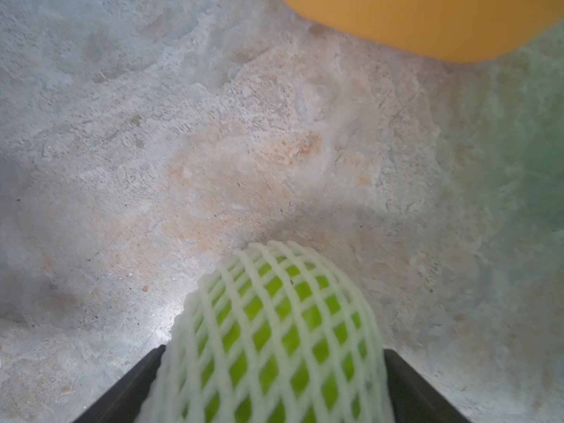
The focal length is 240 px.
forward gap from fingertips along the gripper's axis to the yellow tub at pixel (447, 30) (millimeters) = 58
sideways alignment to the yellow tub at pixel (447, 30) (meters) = 0.071 right
